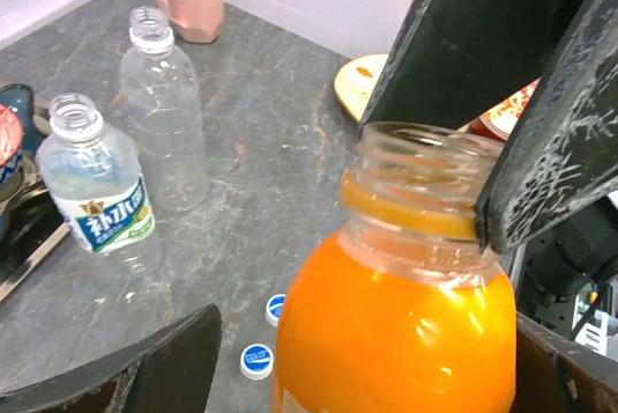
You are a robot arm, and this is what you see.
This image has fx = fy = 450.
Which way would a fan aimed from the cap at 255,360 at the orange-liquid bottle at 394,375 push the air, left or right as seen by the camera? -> right
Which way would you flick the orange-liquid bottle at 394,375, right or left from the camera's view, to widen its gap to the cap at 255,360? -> right
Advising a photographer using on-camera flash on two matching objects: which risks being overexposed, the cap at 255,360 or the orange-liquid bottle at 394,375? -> the orange-liquid bottle
